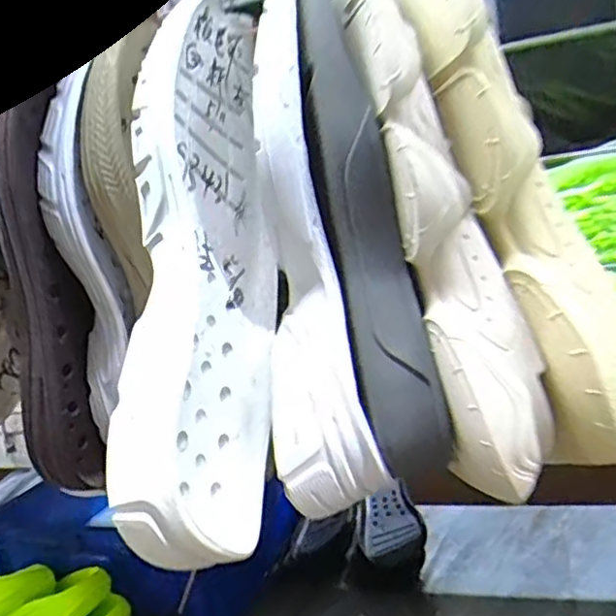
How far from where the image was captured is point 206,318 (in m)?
0.332

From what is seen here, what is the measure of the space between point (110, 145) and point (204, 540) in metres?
0.202

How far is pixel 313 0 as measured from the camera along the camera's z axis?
1.069 ft

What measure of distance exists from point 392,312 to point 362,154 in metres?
0.080

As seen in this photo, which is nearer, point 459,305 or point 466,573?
point 459,305

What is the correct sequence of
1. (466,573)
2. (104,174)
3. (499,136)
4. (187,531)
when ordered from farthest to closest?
(466,573), (104,174), (499,136), (187,531)

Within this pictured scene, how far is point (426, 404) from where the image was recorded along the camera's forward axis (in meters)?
0.328

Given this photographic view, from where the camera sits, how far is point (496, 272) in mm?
323

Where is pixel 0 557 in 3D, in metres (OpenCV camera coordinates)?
(-0.407, 0.330, 0.870)

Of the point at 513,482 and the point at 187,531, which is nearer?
the point at 187,531

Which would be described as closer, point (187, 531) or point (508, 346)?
point (187, 531)

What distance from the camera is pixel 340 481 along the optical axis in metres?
0.334

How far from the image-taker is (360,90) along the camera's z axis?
0.317 m

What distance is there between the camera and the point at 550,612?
805mm

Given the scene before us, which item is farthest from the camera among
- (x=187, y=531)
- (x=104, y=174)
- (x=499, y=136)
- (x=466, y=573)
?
(x=466, y=573)

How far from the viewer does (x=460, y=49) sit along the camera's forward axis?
1.001ft

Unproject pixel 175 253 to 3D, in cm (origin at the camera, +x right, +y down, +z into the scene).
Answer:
(-6.3, -2.6, 30.9)

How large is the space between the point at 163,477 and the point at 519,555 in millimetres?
830

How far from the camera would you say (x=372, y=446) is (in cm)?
33.0

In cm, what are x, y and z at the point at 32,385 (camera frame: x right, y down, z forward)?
(-15.1, 4.3, 36.0)

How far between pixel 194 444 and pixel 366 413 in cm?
8.6

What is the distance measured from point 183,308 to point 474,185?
15.4 cm

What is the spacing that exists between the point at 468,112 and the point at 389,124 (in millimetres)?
38
